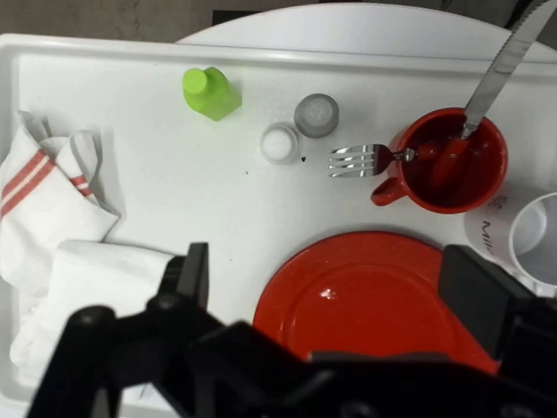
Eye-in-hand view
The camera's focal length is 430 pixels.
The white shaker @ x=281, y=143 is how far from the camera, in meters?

Approx. 0.392 m.

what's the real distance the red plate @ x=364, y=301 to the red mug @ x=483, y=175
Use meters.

Approx. 0.176 m.

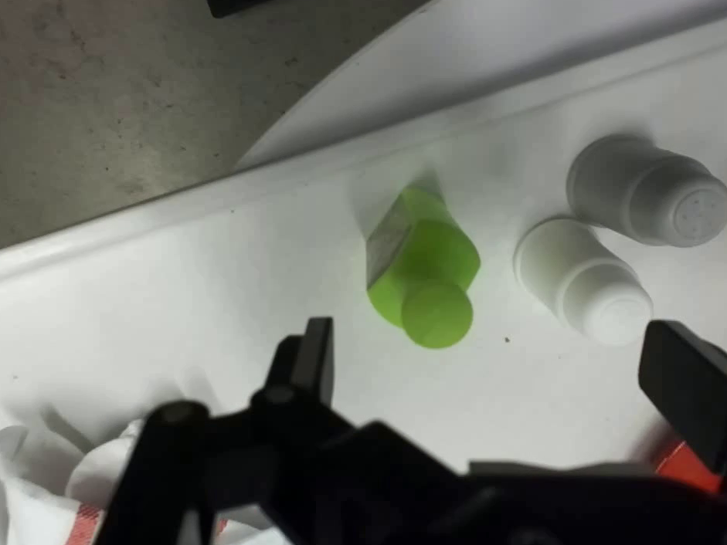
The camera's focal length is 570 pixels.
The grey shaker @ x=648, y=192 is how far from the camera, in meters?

Approx. 0.211 m.

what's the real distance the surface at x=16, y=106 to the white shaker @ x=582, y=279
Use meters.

Approx. 1.074 m.

